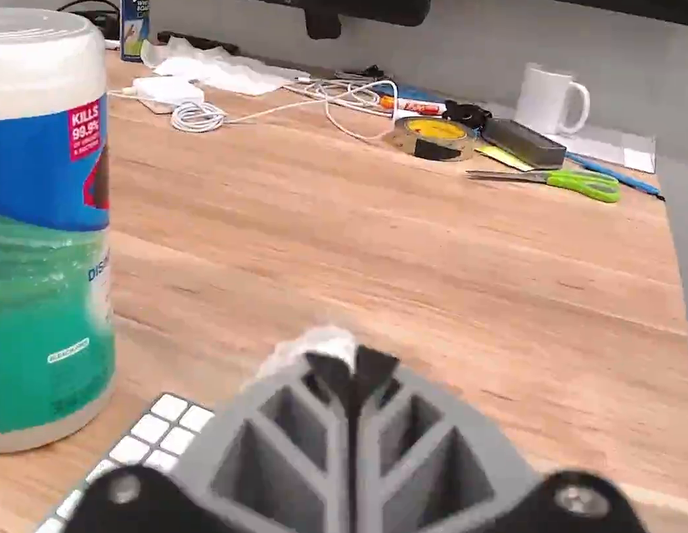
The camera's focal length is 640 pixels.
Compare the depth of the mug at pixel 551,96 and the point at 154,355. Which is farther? mug at pixel 551,96
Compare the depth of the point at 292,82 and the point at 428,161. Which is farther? point at 292,82
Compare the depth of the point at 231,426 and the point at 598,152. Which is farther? point at 598,152
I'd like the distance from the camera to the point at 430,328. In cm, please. 48.8
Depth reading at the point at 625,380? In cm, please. 45.7
